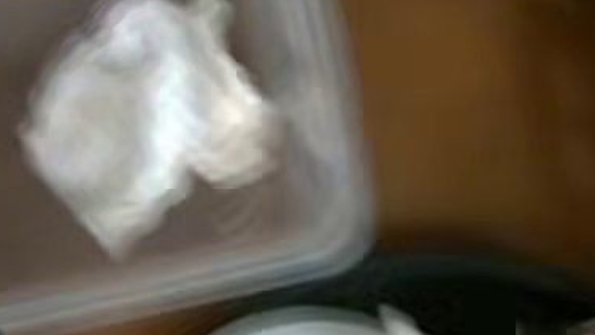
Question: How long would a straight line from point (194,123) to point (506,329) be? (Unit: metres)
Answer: Approximately 0.189 m.

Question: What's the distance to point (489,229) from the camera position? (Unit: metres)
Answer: I'd estimate 0.278 m.

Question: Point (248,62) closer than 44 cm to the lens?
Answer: Yes

